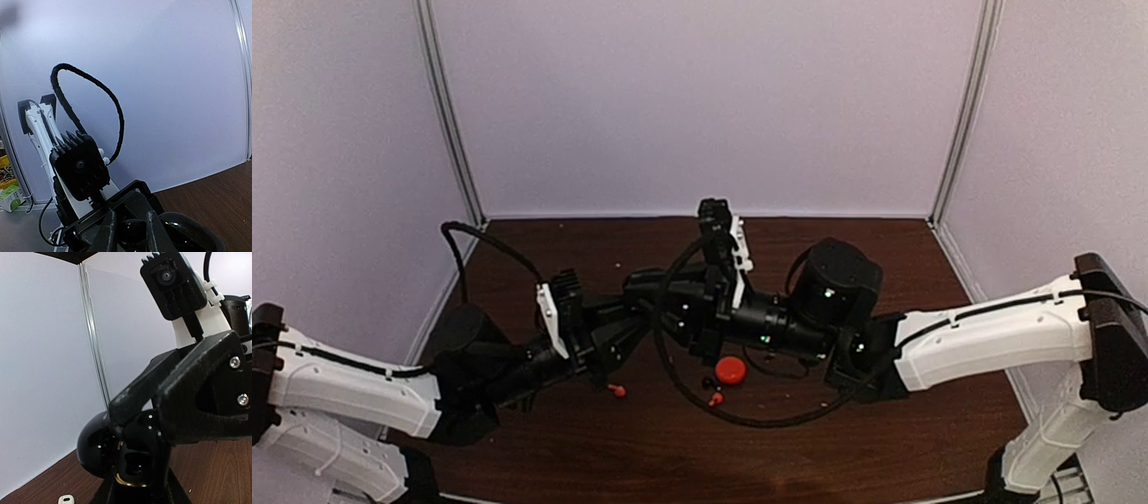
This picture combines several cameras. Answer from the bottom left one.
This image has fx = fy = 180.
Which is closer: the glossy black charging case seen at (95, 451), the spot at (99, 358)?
the glossy black charging case seen at (95, 451)

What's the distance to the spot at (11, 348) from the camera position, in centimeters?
56.3 centimeters

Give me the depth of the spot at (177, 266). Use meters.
0.103 meters

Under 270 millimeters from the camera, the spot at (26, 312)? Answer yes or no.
no

